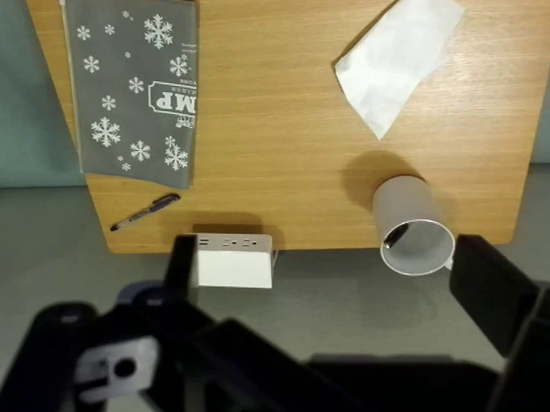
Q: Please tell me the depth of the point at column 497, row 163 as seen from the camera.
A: Around 69.3 cm.
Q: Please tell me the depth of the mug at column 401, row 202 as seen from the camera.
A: Around 64.3 cm.
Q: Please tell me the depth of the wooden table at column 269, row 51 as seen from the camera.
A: Around 60.8 cm.
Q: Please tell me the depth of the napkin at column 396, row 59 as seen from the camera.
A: Around 61.1 cm.
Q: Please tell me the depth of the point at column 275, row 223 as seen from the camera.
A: Around 76.6 cm.
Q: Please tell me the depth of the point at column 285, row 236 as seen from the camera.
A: Around 78.0 cm.
